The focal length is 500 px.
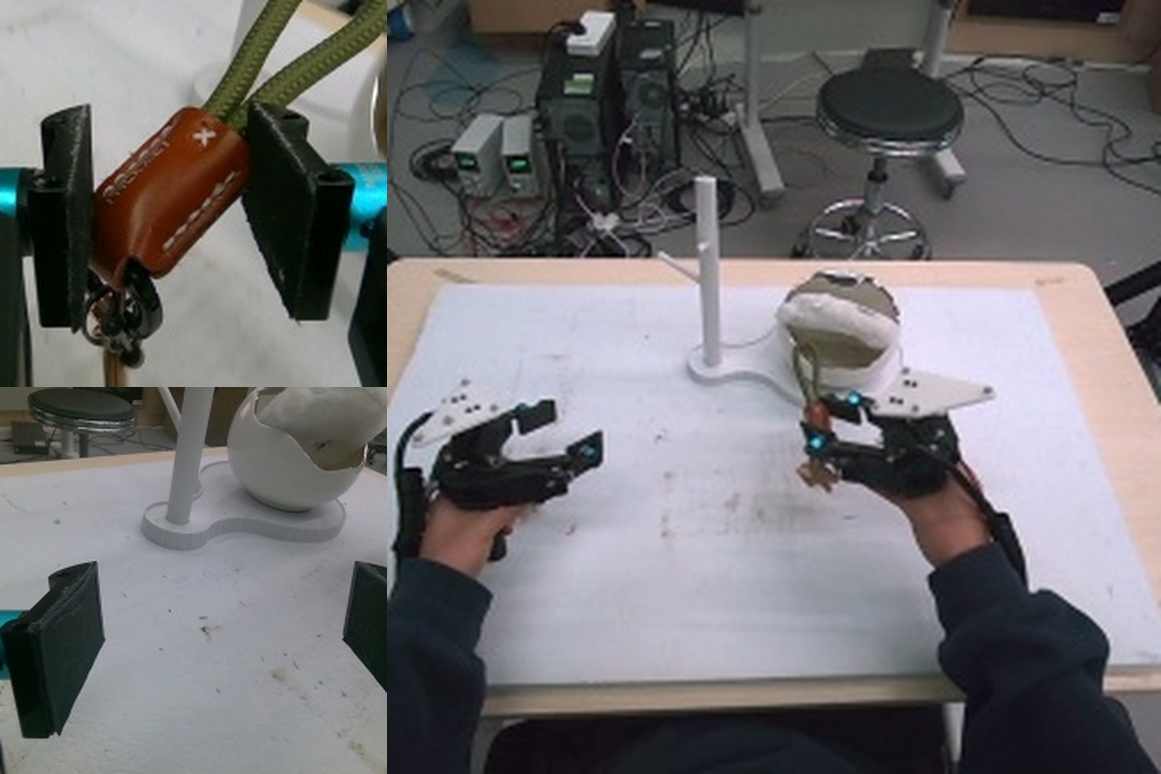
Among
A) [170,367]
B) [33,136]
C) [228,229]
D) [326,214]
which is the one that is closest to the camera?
[326,214]

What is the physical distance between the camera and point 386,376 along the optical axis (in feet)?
0.25

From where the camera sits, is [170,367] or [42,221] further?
[170,367]

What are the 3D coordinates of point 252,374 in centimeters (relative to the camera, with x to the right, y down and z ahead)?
(2.2, 6.9, 19.8)

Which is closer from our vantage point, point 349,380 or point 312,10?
point 349,380

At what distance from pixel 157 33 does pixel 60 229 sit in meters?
0.32

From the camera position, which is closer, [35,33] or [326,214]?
[326,214]

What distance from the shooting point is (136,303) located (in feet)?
0.32

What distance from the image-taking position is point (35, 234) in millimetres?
80

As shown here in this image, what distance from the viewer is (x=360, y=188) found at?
88 millimetres

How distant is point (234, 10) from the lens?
1.373ft

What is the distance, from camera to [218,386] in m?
0.19

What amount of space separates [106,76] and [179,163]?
240 mm

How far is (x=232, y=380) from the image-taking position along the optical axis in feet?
0.64

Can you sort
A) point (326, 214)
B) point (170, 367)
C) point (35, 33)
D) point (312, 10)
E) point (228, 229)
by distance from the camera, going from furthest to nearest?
point (312, 10), point (35, 33), point (228, 229), point (170, 367), point (326, 214)

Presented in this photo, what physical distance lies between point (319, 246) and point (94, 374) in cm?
13.0

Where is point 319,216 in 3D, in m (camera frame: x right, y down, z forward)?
(0.020, 0.004, 0.083)

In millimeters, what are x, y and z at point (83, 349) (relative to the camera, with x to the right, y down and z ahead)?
(-43, 61, 193)

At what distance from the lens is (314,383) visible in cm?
20.0

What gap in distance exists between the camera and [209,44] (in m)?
0.37

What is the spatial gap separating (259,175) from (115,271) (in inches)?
1.41

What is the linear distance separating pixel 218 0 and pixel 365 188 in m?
0.38

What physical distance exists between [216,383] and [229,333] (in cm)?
2.3
